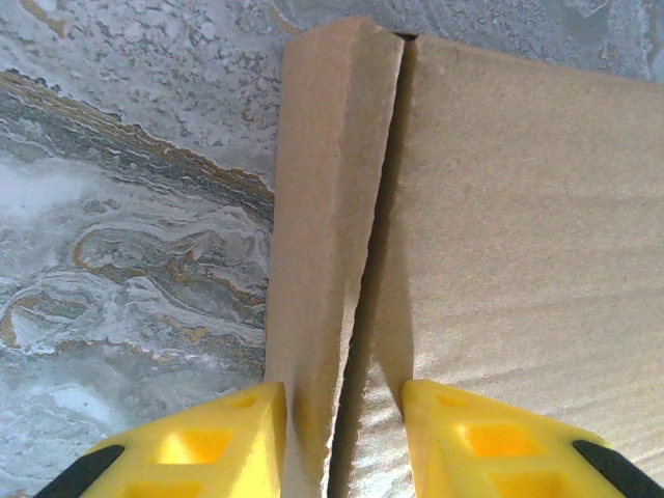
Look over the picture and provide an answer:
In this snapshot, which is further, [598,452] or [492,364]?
[492,364]

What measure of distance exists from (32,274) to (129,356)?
0.109 feet

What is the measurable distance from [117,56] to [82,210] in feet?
0.120

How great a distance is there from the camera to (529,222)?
0.325 ft

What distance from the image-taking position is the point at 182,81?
9.6cm

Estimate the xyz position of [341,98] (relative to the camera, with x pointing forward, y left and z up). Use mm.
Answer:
(70, -1, 26)

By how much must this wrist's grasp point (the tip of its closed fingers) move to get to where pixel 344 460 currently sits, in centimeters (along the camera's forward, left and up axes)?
(0.0, -0.1, -1.3)

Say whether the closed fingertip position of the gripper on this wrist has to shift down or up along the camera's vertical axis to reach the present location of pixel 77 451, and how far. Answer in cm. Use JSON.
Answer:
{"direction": "down", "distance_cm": 2.5}

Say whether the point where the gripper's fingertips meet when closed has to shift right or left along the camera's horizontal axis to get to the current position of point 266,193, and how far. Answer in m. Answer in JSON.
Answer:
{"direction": "left", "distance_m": 0.021}

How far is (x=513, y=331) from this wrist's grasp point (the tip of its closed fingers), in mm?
50

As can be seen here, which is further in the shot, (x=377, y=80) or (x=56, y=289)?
(x=56, y=289)

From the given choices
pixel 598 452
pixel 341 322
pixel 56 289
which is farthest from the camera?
pixel 56 289

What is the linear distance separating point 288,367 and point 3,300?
0.072 m

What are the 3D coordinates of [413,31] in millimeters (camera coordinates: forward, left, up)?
(113, -21, 61)

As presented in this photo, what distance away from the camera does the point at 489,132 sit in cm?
8.4

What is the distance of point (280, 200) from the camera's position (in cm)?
10.7

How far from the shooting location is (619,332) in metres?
0.139

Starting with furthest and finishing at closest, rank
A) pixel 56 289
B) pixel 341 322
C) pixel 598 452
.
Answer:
pixel 56 289 > pixel 341 322 > pixel 598 452

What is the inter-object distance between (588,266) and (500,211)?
0.046 m

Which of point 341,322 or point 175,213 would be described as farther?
point 175,213

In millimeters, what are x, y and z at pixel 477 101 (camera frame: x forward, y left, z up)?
(80, -28, 29)

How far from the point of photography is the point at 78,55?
0.087 metres

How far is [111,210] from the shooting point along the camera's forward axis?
100 millimetres

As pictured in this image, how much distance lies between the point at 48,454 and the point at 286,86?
0.124m

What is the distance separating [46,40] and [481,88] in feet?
0.295

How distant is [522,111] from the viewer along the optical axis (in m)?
0.087

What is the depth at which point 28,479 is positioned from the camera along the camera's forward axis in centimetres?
11.7
